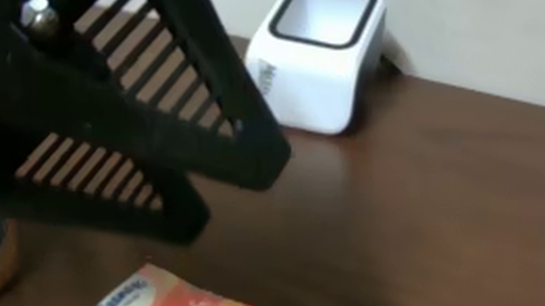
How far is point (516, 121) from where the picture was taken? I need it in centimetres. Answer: approximately 54.9 centimetres
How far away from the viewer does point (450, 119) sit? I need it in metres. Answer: approximately 0.549 metres
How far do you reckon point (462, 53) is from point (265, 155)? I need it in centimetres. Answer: approximately 47.3 centimetres
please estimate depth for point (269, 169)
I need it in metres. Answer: approximately 0.163 metres
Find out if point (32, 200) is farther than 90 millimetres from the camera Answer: yes
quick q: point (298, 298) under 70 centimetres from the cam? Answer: yes
